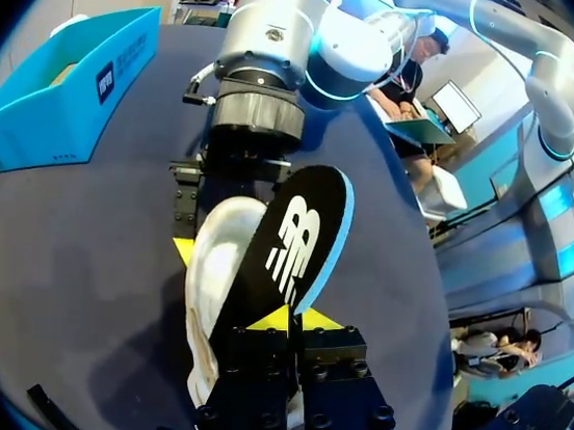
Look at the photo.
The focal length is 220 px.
distance camera to the spot at pixel (151,158):
0.259 meters.
which farther the spot at pixel (181,202) vs the spot at pixel (318,247):
The spot at pixel (181,202).
deeper of the spot at pixel (164,158) and the spot at pixel (344,41):
The spot at pixel (164,158).
line length the spot at pixel (151,158) to the spot at pixel (383,287):
0.394 meters.
distance from camera to the spot at pixel (201,163):
0.186 meters.
range to the spot at pixel (383,287):
0.307 meters.
spatial distance the spot at pixel (344,41) to the spot at pixel (164,158):
0.276 meters.
